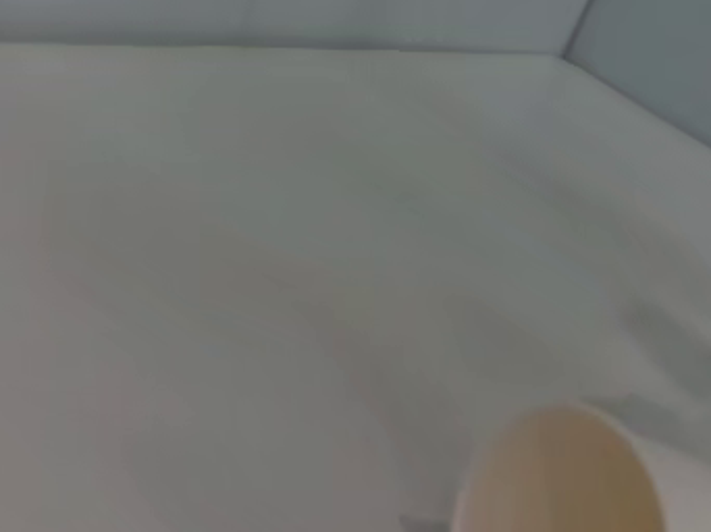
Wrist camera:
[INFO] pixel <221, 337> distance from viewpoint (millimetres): 422
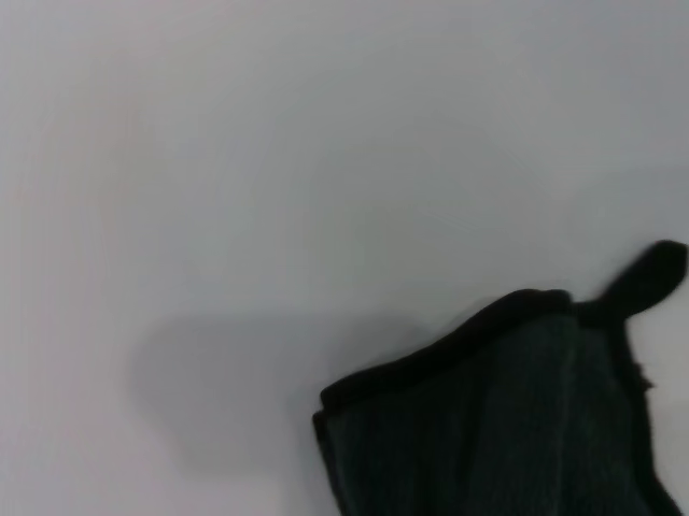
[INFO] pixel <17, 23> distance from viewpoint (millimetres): 286
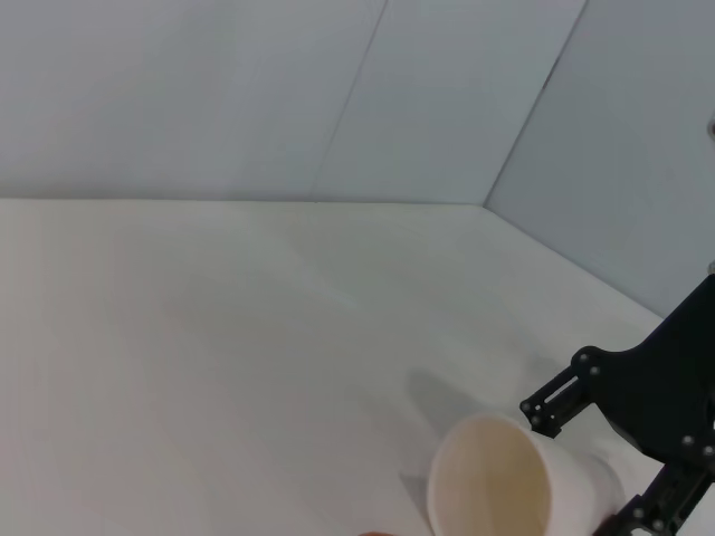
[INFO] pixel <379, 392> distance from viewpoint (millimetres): 429
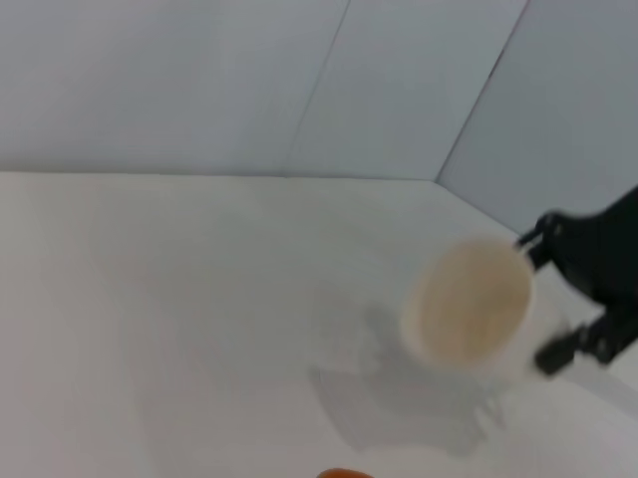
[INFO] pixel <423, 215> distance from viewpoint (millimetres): 805
